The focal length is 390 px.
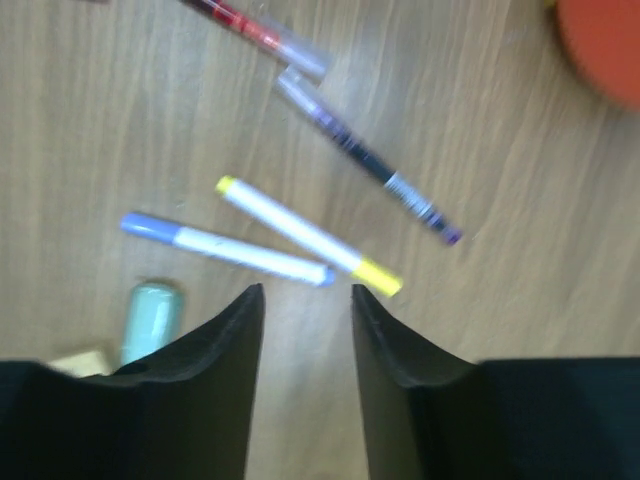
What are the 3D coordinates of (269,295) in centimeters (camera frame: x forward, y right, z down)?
(24.1, -3.3, 3.3)

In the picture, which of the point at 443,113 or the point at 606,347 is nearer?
the point at 443,113

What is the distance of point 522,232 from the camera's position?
0.252 meters

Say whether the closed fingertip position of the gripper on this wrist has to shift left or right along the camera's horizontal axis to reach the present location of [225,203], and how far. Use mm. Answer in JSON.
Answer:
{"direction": "left", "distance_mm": 50}

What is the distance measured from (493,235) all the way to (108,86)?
9.53 inches

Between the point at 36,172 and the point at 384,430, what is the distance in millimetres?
234

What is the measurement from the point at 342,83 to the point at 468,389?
21.3cm

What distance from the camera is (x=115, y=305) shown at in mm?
232

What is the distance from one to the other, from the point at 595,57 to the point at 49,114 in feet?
0.966

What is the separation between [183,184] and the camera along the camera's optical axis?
0.734 ft

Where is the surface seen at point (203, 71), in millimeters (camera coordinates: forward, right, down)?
(214, -65, -93)

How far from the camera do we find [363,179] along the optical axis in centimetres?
23.4

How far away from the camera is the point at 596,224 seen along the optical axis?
257 mm

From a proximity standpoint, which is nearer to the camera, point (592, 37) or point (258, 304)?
point (258, 304)

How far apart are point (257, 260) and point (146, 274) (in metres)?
0.067

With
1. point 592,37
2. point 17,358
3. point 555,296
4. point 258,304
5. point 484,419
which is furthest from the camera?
point 555,296

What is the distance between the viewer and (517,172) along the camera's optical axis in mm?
244

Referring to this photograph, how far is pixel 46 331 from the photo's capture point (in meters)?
0.231

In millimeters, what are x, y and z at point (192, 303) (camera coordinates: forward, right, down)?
(237, -79, 37)

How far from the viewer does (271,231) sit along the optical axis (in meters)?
0.234

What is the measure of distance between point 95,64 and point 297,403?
232 mm

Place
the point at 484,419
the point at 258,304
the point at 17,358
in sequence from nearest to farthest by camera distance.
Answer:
the point at 484,419 < the point at 258,304 < the point at 17,358

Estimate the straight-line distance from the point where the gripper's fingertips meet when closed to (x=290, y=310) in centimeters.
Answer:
9.9

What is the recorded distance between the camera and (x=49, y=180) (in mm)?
215

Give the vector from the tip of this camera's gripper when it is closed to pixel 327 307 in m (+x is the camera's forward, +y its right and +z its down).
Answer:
(0.098, 0.009, 0.021)

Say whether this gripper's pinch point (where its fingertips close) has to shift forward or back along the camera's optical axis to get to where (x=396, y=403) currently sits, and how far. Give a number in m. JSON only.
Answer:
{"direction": "back", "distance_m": 0.094}

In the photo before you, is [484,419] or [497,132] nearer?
[484,419]
